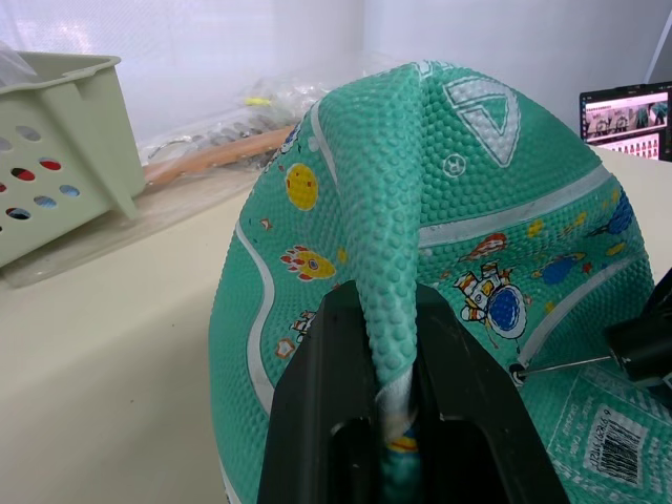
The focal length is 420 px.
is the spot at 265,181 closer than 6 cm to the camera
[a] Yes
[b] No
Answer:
b
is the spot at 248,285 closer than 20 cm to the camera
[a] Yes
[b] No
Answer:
a
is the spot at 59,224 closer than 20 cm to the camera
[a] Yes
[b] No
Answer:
b
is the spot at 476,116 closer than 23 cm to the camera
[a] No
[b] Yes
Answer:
b
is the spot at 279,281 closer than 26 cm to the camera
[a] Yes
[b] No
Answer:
a
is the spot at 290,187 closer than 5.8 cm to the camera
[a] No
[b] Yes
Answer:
a
